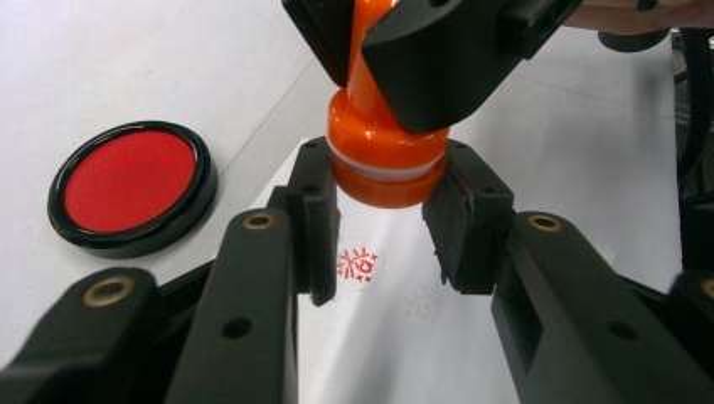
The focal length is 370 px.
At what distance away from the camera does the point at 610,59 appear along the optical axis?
0.723ft

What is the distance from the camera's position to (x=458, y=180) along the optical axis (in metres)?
0.084

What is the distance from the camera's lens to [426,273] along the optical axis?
0.479 feet

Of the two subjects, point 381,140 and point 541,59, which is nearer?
point 381,140

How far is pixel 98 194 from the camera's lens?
155 mm

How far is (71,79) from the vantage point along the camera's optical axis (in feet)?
0.707

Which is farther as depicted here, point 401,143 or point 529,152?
point 529,152

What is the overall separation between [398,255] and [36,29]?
0.287 m

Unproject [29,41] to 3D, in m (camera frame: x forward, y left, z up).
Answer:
(0.238, 0.214, 0.105)

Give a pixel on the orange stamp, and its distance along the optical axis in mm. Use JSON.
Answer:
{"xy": [383, 152], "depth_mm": 80}

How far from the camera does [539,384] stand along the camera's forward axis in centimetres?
6.3

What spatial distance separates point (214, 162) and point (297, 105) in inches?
2.15

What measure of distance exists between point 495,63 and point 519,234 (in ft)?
0.110

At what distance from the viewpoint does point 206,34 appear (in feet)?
0.784

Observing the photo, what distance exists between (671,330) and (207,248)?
0.149m

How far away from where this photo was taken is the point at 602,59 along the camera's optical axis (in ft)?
0.723

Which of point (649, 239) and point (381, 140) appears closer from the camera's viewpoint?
point (381, 140)

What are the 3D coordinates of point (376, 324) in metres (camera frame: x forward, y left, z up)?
(0.136, -0.008, -0.046)
